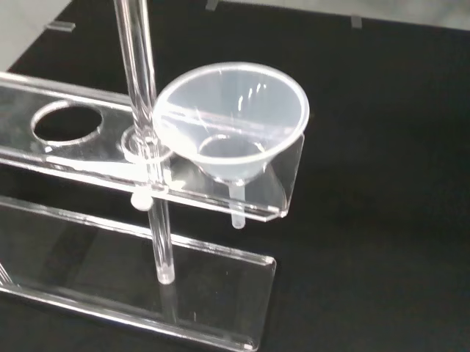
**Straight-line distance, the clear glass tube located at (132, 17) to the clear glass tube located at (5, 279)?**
Close to 12.1 in.

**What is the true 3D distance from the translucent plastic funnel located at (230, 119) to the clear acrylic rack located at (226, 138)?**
Approximately 0.5 in.

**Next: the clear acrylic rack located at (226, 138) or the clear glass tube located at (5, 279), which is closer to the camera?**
The closer one is the clear acrylic rack.

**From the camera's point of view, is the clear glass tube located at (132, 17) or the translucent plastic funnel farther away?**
The translucent plastic funnel sits farther back.

